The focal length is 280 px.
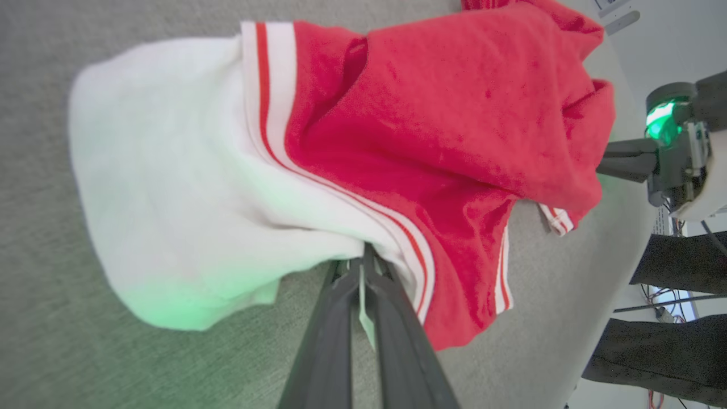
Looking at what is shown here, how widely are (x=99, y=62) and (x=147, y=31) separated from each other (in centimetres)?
2.4

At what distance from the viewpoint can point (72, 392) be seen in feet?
0.299

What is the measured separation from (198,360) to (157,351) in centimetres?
1.5

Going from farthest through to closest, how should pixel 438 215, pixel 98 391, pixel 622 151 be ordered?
1. pixel 622 151
2. pixel 438 215
3. pixel 98 391

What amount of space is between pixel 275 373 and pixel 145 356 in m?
0.050

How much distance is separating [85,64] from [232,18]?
6.5cm

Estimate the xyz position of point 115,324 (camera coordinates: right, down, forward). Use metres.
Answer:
(-0.090, 0.046, 0.099)

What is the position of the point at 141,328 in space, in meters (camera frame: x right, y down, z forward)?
(-0.082, 0.049, 0.102)

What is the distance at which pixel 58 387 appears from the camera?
0.294ft

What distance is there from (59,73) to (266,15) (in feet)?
0.300

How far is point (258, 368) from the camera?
0.116 meters

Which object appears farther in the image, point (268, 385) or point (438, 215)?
point (438, 215)

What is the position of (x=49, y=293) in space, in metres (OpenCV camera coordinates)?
(-0.109, 0.034, 0.093)

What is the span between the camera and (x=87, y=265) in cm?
9.8

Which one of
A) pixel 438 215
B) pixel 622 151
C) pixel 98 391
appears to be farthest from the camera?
pixel 622 151

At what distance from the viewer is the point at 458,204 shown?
0.157m

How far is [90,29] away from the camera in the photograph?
0.362 feet

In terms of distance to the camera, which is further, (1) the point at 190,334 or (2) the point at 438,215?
(2) the point at 438,215

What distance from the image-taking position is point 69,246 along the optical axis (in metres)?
0.097

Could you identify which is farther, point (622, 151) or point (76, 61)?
point (622, 151)

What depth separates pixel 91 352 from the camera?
0.095 metres

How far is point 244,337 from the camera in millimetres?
115

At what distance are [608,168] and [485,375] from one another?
0.816ft
